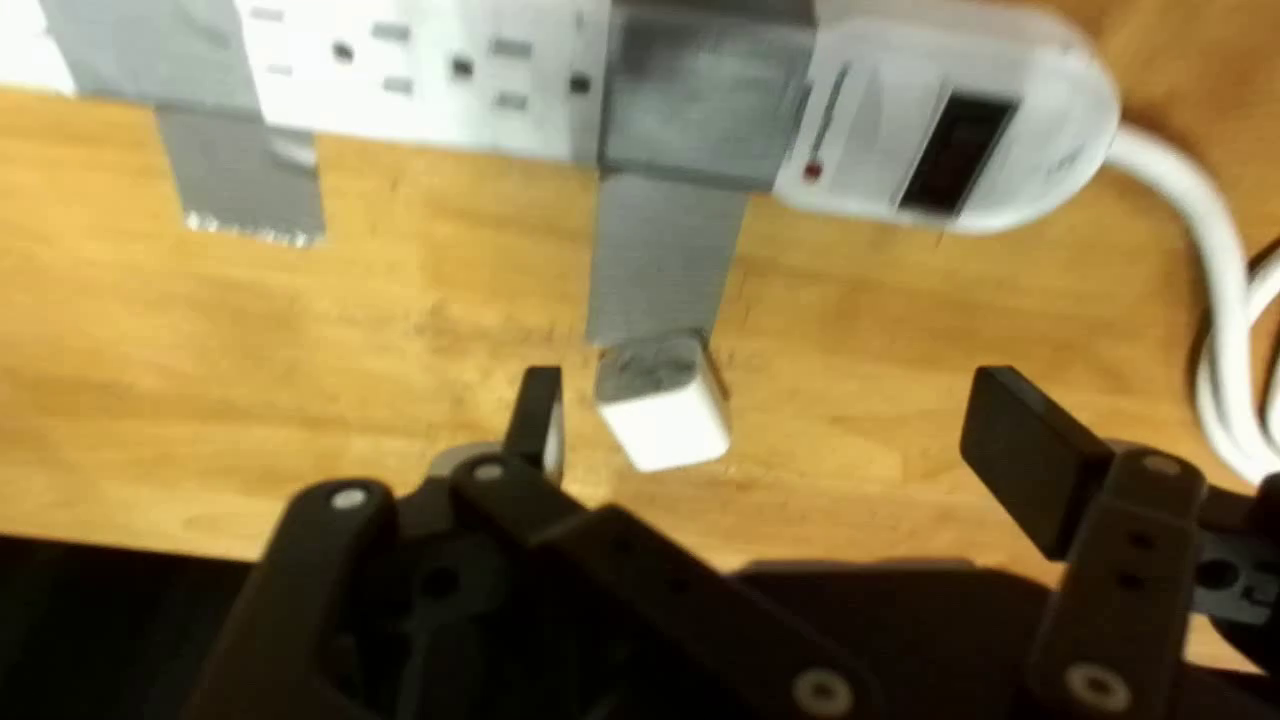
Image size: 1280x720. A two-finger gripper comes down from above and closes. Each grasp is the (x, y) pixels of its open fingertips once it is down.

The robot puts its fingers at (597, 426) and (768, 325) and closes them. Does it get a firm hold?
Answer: Yes

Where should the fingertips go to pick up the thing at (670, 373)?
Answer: [[592, 325], [740, 414]]

